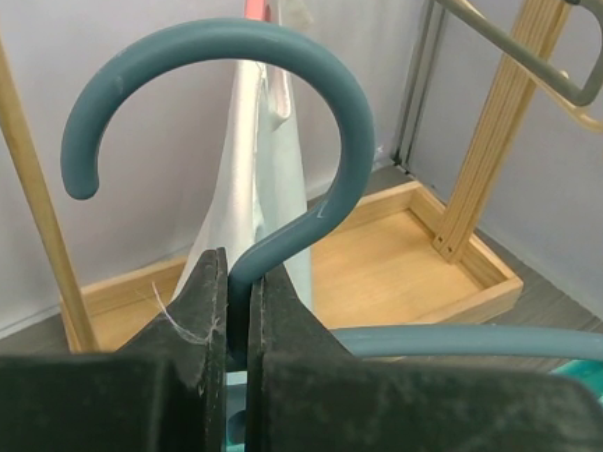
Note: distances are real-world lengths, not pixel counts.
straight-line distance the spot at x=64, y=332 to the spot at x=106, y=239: 13.5 cm
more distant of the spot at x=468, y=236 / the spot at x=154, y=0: the spot at x=468, y=236
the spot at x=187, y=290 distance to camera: 11.1 cm
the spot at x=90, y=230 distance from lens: 70.9 cm
